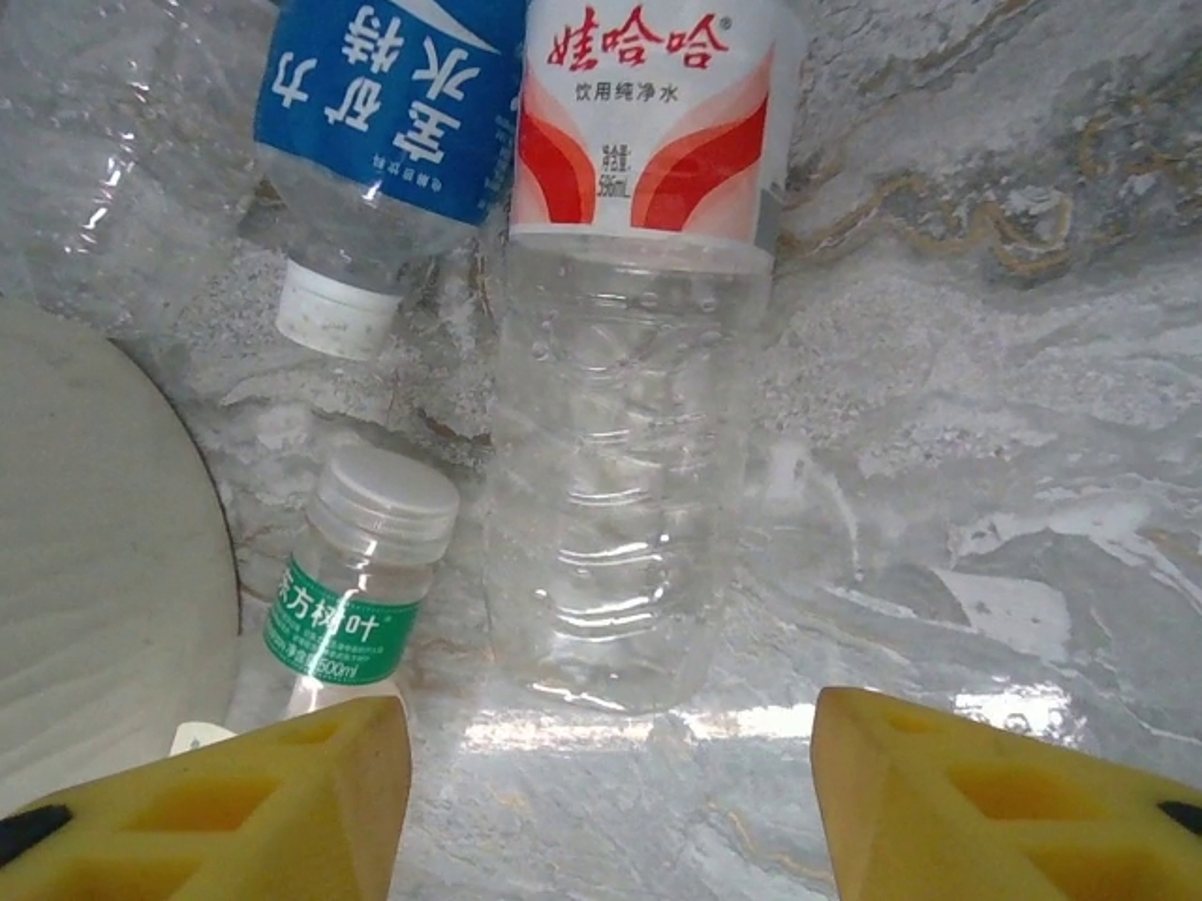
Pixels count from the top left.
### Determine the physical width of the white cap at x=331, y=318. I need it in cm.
1.9 cm.

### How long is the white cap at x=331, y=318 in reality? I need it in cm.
2.9 cm.

